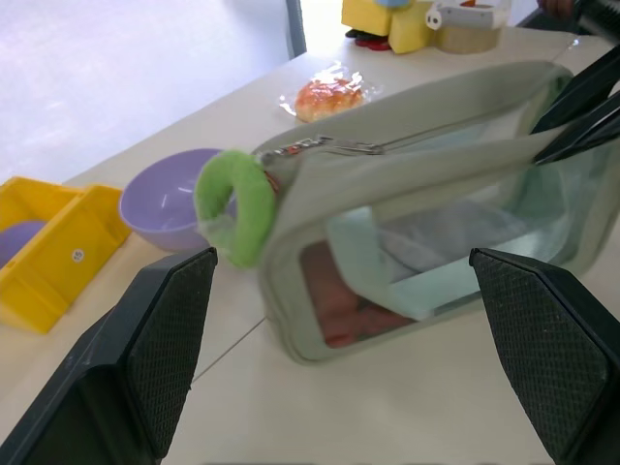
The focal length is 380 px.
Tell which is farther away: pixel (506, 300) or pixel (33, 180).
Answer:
pixel (33, 180)
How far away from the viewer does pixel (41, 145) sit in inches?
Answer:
26.4
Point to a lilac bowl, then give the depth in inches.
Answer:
(169, 199), 16.9 in
